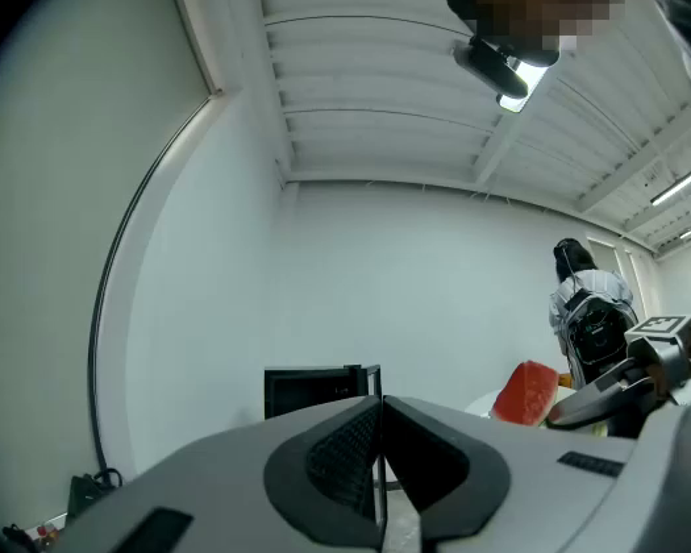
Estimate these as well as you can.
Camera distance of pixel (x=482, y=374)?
~1.25 m
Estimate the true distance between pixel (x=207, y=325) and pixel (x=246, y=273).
~0.49 m
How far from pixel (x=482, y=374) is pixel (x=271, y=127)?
~2.66 m
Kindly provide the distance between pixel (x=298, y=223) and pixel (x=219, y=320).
~1.07 m
